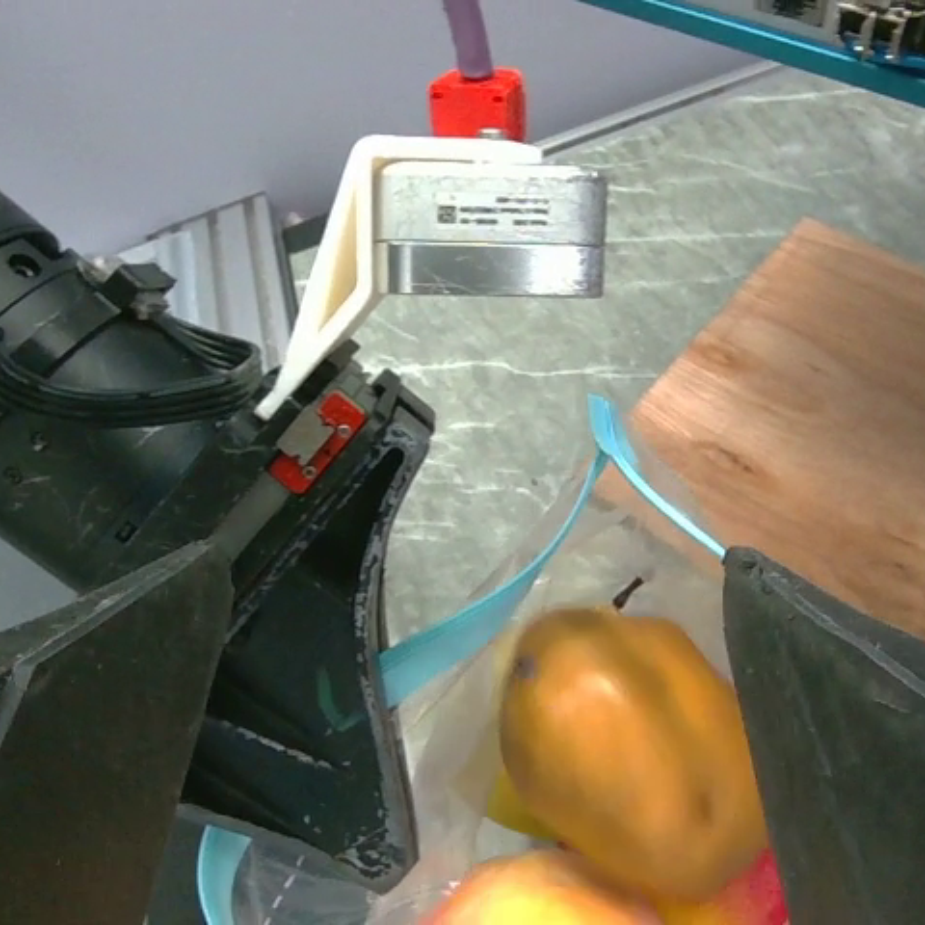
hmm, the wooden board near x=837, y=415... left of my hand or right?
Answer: right
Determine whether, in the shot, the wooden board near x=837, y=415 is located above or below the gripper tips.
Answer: above
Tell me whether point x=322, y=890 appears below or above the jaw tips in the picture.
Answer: below
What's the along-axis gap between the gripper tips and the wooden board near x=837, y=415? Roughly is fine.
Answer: about 9 inches
